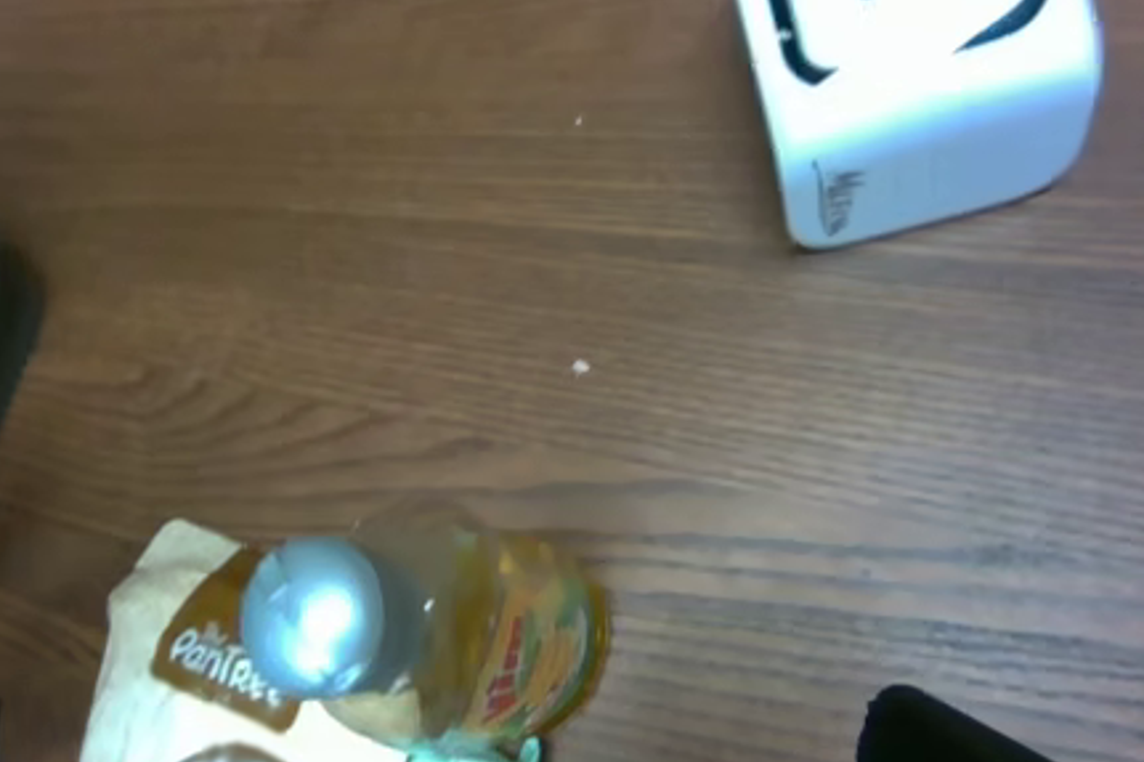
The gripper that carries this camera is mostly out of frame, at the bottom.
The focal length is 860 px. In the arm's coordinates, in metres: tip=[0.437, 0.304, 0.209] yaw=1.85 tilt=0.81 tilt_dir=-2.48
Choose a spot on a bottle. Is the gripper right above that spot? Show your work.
Bottle: at (423, 622)
Going straight down, the gripper lands at: (685, 698)
Gap right in the image ≈ -0.035 m
Gap up in the image ≈ 0.016 m
Image right, in the arm's axes = (cos(yaw), sin(yaw)) = (cos(1.85), sin(1.85)) = (-0.276, 0.961)
Image up, in the arm's axes = (-sin(yaw), cos(yaw)) = (-0.961, -0.276)
Move = gap right × image right + gap up × image up = -0.035 × (-0.276, 0.961) + 0.016 × (-0.961, -0.276) = (-0.006, -0.038) m
New position = tip + move = (0.437, 0.304) + (-0.006, -0.038) = (0.431, 0.266) m
Length of the move = √((-0.006)² + (-0.038)²) = 0.038 m
Lined up (within 0.02 m)? 0.038 ≥ 0.02, so no
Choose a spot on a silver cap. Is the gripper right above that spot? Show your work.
Silver cap: at (311, 611)
Going straight down, the gripper lands at: (685, 698)
Gap right in the image ≈ -0.045 m
Gap up in the image ≈ 0.016 m
Image right, in the arm's axes = (cos(yaw), sin(yaw)) = (cos(1.85), sin(1.85)) = (-0.276, 0.961)
Image up, in the arm's axes = (-sin(yaw), cos(yaw)) = (-0.961, -0.276)
Move = gap right × image right + gap up × image up = -0.045 × (-0.276, 0.961) + 0.016 × (-0.961, -0.276) = (-0.003, -0.048) m
New position = tip + move = (0.437, 0.304) + (-0.003, -0.048) = (0.434, 0.256) m
Length of the move = √((-0.003)² + (-0.048)²) = 0.048 m
Lined up (within 0.02 m)? 0.048 ≥ 0.02, so no
